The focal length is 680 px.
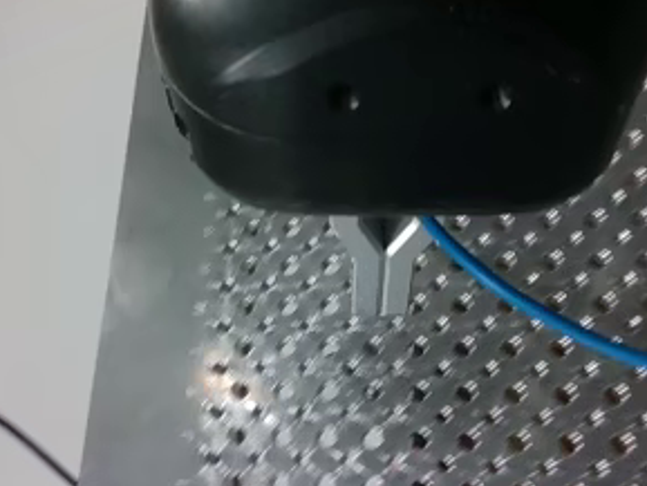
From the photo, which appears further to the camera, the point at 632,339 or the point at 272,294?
the point at 272,294

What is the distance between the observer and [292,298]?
0.317m

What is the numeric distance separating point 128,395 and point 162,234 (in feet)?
0.264

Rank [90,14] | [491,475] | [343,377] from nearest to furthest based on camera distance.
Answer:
[491,475] < [343,377] < [90,14]

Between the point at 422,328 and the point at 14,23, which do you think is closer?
the point at 422,328

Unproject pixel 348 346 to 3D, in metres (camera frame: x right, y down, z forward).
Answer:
(0.011, 0.046, 0.304)

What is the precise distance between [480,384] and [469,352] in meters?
0.015

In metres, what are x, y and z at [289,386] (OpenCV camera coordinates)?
(-0.015, 0.064, 0.303)

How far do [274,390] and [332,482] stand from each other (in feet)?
0.154

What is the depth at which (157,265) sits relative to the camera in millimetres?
335

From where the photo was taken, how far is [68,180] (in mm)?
365

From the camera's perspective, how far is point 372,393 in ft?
0.968

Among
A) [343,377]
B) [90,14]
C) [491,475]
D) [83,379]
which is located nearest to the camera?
[491,475]

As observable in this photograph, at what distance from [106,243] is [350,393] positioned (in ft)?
0.483

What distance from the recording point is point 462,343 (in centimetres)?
29.9

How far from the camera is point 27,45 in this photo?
0.406m

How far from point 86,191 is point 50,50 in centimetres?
10.2

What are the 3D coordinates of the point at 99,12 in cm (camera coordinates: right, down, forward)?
(-13.4, -13.8, 41.1)

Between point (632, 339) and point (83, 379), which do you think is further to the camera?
point (83, 379)

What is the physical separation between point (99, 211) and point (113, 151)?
0.035 metres

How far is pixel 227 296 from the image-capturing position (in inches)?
12.72

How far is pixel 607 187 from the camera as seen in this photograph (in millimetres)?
311

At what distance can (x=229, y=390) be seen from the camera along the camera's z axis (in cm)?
30.6
